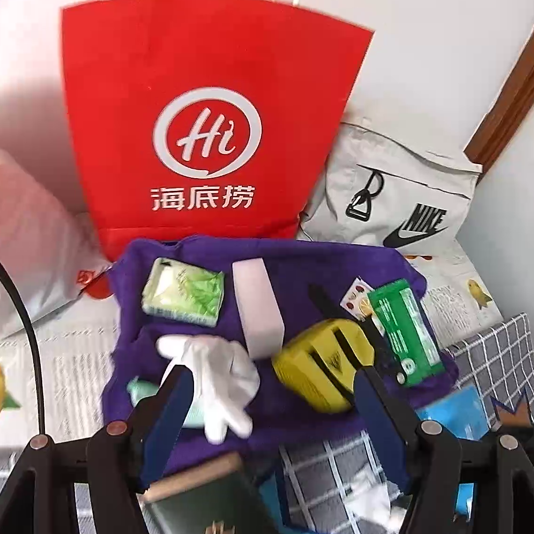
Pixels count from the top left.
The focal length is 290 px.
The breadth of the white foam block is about 0.03 m.
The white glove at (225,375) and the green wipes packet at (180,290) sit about 0.09 m from each other.
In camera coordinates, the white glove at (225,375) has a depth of 0.23 m.
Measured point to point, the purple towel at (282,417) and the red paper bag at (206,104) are 0.26 m apart.
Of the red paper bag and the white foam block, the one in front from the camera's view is the red paper bag.
